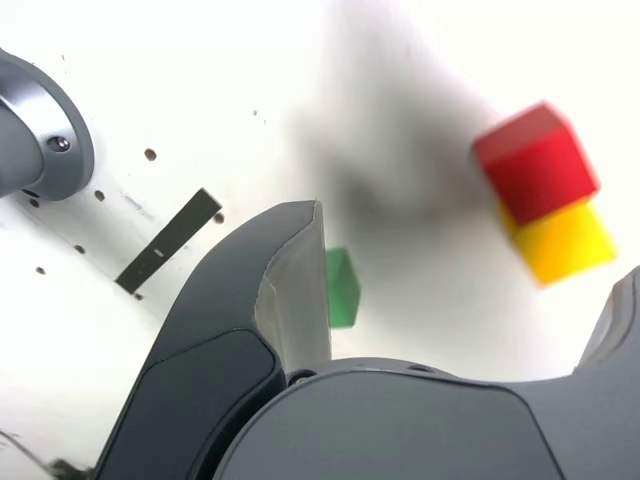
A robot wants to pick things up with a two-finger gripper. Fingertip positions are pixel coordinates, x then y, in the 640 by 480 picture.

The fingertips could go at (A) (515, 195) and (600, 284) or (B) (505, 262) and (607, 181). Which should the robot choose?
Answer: B

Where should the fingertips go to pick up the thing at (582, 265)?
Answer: [[478, 216], [606, 170]]

